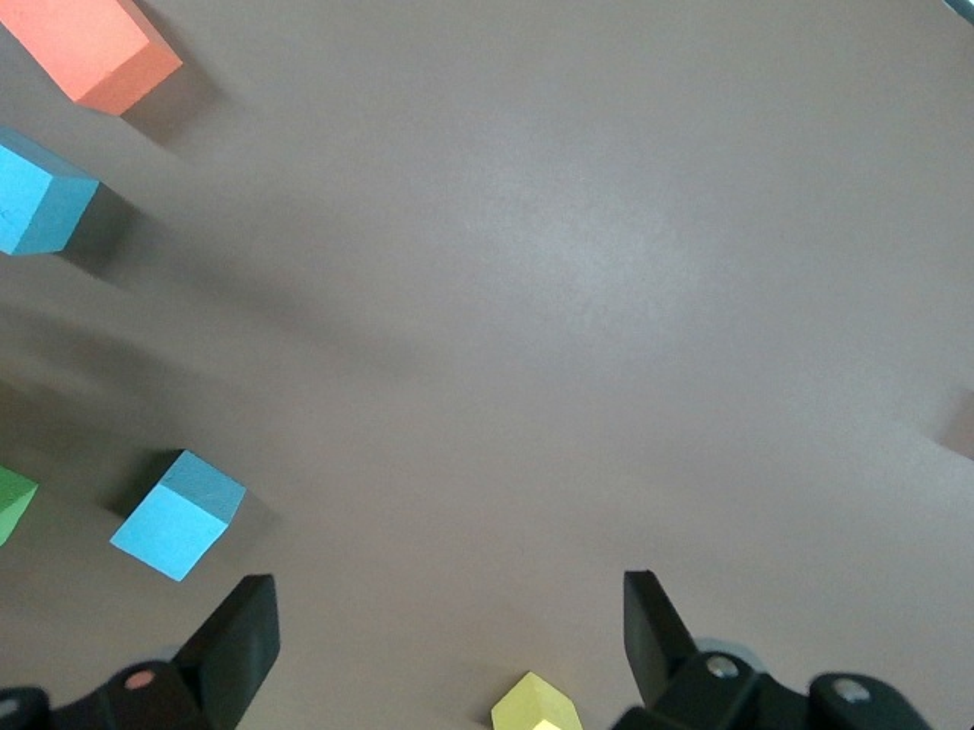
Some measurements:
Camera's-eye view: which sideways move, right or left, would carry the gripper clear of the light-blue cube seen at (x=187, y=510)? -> Right.
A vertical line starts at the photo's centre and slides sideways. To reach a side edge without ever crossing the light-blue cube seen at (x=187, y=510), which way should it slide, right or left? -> Right.
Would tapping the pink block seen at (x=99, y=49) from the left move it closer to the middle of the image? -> Yes.
